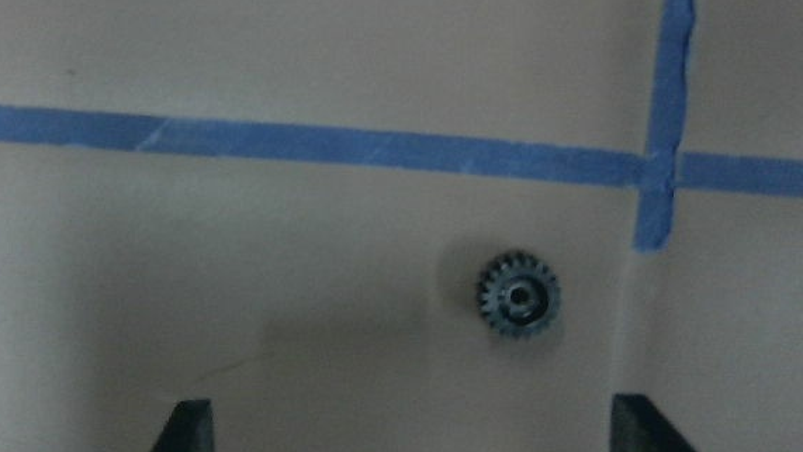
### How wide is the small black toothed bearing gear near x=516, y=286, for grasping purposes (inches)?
0.9 inches

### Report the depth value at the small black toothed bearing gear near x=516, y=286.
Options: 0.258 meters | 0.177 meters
0.177 meters

